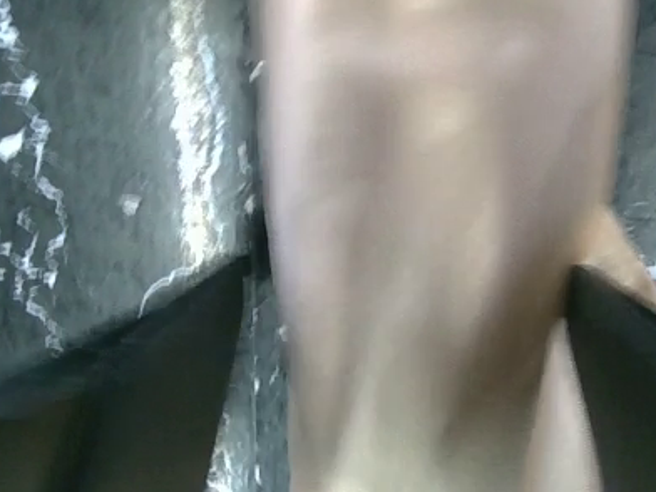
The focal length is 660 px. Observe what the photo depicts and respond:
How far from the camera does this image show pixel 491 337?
0.13 metres

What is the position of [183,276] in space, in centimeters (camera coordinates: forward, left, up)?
(16.1, 3.4, -0.7)

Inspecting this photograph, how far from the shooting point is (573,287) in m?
0.13

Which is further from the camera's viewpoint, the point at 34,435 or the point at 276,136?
the point at 276,136

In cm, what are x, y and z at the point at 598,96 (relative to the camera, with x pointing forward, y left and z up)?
(11.3, -4.9, 2.7)

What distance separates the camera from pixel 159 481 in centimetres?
9.7

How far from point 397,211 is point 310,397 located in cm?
4.5

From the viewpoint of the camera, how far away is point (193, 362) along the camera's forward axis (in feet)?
0.35

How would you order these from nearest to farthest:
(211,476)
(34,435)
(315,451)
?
(34,435) < (211,476) < (315,451)

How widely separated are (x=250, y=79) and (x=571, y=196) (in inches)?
2.73

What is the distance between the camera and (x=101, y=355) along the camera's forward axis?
0.10 m

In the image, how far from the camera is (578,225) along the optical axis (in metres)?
0.12

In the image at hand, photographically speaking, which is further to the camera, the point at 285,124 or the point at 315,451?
the point at 315,451

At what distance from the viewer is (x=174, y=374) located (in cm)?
10.1

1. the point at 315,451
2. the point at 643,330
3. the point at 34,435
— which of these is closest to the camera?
the point at 34,435

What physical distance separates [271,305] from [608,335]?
82 millimetres

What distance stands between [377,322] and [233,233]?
1.70 inches

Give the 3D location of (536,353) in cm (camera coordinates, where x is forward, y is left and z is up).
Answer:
(13.1, -4.2, -2.2)

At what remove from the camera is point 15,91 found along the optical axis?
0.15 metres

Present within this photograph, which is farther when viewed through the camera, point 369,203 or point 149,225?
point 149,225

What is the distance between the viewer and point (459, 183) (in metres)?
0.12

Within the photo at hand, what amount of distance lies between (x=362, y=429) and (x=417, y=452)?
0.041 ft

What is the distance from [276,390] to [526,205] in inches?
3.37
